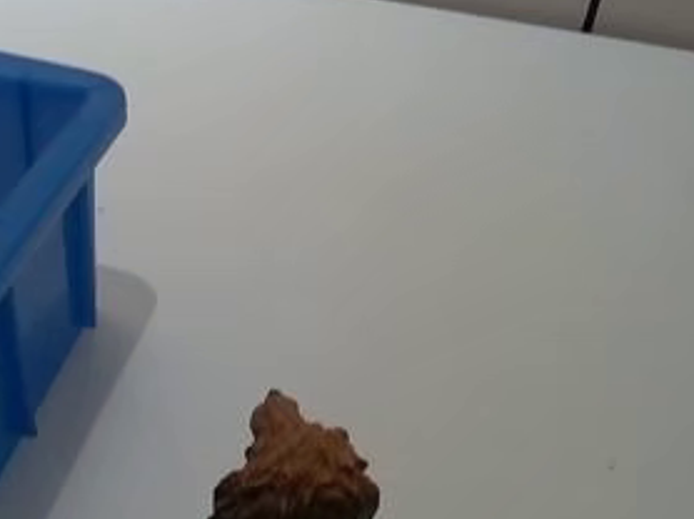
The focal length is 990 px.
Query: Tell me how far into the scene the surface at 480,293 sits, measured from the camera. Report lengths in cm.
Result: About 33.1 centimetres.
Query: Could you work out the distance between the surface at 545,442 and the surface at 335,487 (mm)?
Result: About 130 millimetres.
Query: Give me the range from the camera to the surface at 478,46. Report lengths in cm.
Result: About 46.9 centimetres.
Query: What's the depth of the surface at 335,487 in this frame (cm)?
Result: About 16.6 centimetres.
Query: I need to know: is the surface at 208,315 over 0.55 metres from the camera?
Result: No.
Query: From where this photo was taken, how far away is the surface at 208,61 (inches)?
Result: About 17.0 inches.
